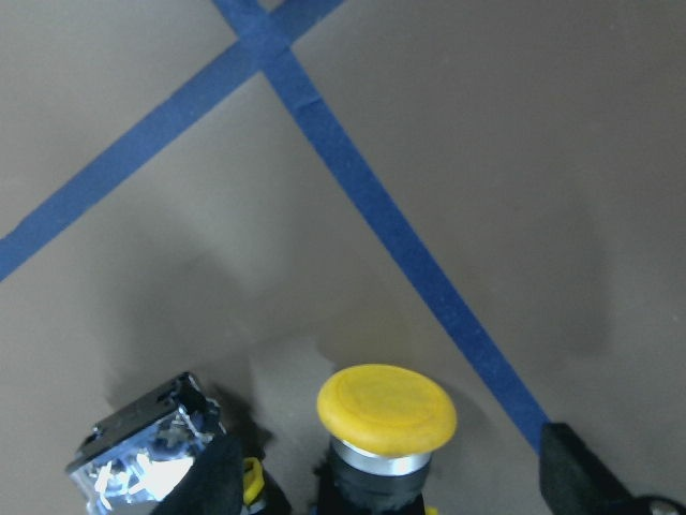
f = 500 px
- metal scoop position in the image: not visible
